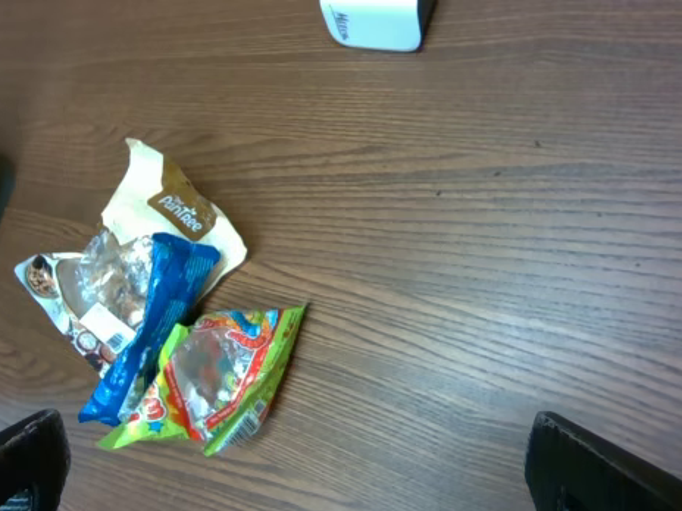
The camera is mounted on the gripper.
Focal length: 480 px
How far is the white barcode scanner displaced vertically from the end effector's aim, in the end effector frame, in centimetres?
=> up: 8.8
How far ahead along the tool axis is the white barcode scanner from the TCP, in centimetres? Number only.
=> 38.1
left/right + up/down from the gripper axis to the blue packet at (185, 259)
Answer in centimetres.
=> left: 10.4, then down: 11.2
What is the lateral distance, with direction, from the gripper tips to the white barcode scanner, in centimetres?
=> right: 6.7
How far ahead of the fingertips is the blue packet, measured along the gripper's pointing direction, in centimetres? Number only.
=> 33.6
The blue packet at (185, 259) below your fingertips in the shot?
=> no
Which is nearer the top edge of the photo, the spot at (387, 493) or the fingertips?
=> the fingertips
